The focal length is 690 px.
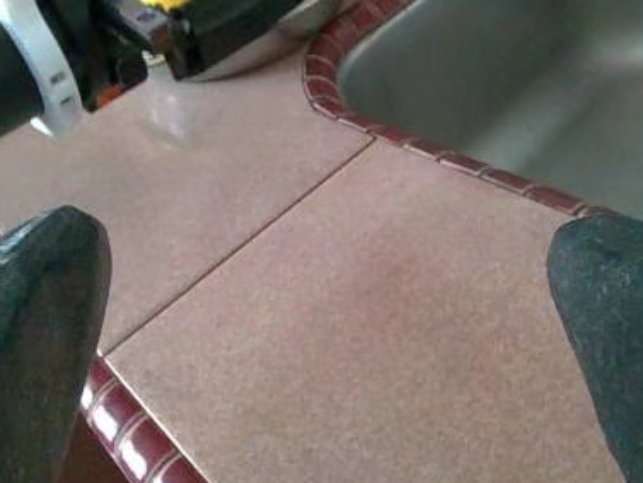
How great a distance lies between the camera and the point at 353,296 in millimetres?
234

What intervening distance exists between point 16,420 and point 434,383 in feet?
0.494

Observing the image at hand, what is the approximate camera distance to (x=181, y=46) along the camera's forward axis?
0.282 metres

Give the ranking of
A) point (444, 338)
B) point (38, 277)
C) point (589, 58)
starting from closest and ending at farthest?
1. point (38, 277)
2. point (444, 338)
3. point (589, 58)

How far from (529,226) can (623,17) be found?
34.7 cm

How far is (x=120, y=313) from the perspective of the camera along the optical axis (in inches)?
10.10

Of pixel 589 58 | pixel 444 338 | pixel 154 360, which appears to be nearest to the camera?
pixel 444 338

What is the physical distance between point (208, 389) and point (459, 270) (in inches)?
3.55

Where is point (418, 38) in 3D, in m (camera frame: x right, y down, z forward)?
(0.058, -0.122, 0.410)

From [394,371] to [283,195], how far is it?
0.100 m

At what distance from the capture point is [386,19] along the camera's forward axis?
390mm

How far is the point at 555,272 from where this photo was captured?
10.2 centimetres

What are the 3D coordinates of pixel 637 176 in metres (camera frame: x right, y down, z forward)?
(0.209, -0.044, 0.467)

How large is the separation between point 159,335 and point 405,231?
9.5 cm

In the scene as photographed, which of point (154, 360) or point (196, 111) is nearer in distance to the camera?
point (154, 360)

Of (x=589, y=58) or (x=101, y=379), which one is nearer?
(x=101, y=379)

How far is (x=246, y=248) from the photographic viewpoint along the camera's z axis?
10.43 inches

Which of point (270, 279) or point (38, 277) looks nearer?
point (38, 277)

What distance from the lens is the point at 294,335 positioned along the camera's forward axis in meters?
0.228

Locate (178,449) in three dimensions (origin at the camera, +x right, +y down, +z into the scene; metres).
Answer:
(-0.044, 0.063, 0.210)

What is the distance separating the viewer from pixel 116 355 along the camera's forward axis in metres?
0.241

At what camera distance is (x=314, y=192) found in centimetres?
27.9

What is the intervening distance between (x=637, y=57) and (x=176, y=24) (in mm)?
380
